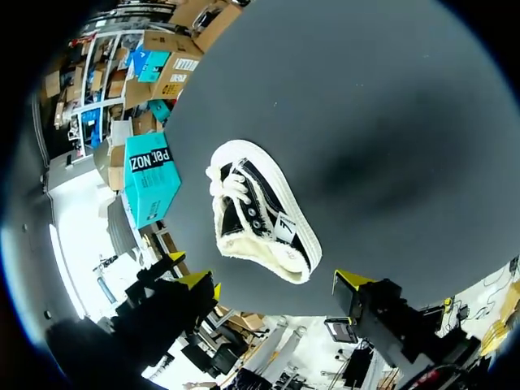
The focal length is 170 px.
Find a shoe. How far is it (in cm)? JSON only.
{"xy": [262, 214], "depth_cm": 23.0}
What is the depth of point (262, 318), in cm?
178.7
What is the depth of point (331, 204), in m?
0.235
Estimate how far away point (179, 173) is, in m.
0.468
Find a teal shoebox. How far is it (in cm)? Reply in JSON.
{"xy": [152, 185], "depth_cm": 39.7}
